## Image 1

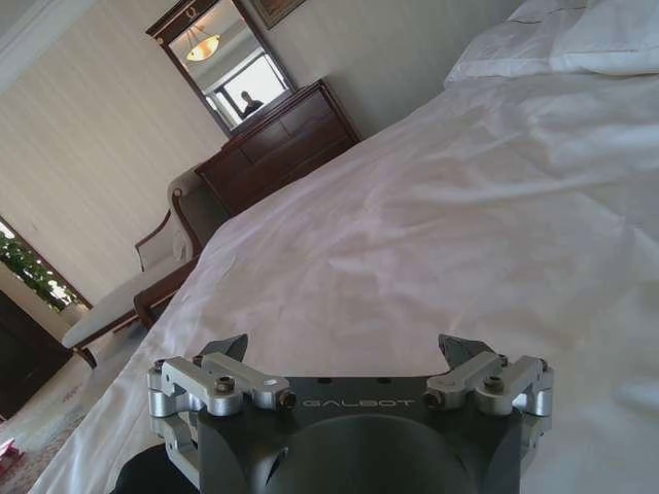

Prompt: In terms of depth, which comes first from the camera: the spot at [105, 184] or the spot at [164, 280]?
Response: the spot at [164, 280]

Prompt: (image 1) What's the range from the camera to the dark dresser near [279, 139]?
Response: 2.93 m

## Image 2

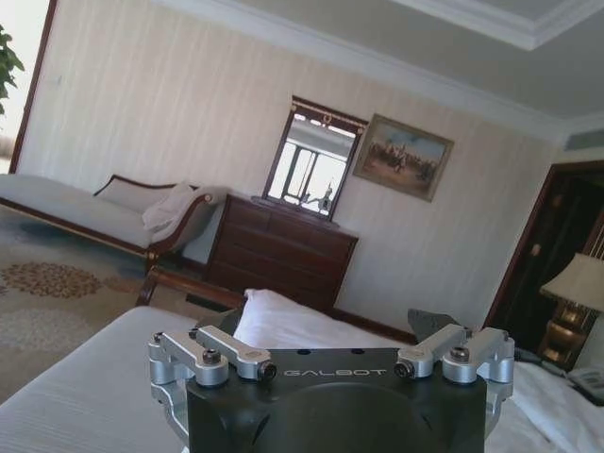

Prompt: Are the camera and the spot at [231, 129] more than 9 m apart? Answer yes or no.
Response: no

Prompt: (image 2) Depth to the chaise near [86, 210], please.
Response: 2.93 m

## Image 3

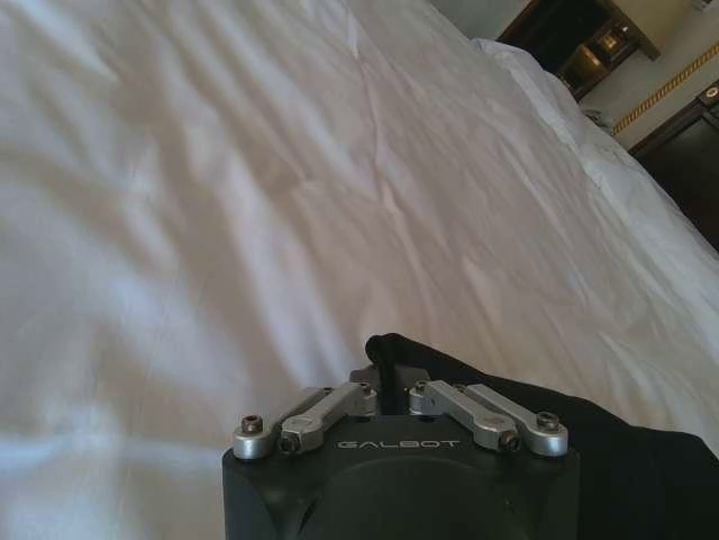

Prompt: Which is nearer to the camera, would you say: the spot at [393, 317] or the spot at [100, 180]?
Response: the spot at [100, 180]

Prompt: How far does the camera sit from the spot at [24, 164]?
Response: 0.20 m

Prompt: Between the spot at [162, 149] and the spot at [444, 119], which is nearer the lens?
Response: the spot at [162, 149]

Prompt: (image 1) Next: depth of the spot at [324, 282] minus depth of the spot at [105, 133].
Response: -2.86 m

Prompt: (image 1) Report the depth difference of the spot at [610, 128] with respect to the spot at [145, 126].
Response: -2.94 m

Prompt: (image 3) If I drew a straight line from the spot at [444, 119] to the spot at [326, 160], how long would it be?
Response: 0.34 m

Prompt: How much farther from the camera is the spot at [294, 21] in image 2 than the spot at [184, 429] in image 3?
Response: 3.11 m

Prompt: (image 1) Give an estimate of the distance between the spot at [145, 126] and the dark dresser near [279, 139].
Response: 1.32 m

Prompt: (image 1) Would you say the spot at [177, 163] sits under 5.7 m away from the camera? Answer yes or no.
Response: yes

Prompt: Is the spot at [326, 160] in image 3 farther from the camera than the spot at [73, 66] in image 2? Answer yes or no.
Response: no

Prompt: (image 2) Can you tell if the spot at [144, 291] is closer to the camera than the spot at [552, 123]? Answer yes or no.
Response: yes

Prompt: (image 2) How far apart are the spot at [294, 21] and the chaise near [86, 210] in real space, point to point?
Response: 2.39 m

